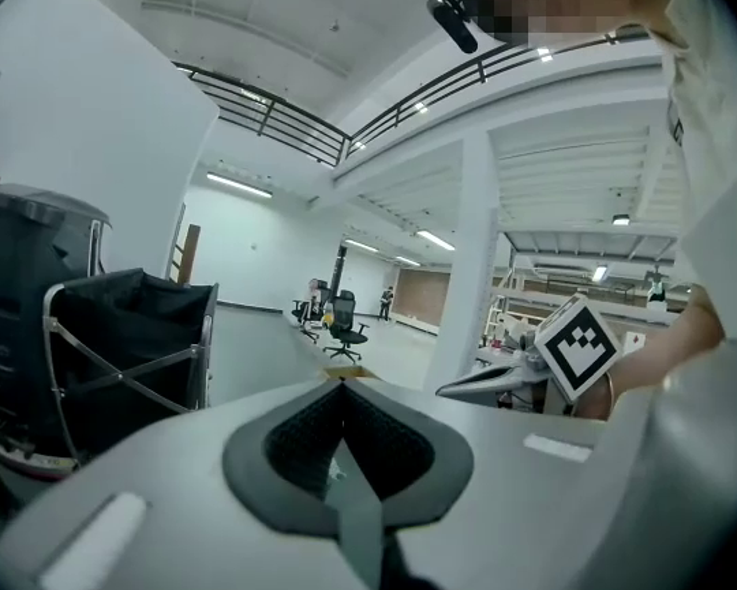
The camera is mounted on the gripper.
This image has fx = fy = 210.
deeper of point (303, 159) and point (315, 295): Point (315, 295)
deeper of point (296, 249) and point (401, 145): Point (296, 249)
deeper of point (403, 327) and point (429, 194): Point (403, 327)
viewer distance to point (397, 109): 2.32 metres
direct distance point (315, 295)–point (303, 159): 2.43 metres
